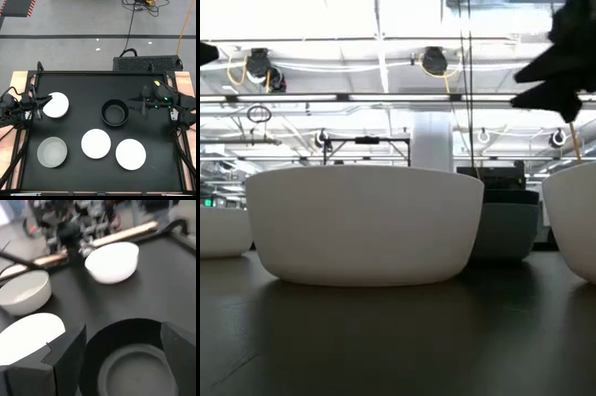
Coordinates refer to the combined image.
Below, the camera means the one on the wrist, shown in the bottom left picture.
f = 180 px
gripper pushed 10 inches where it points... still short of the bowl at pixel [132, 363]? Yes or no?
No
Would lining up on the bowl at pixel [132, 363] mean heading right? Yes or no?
Yes
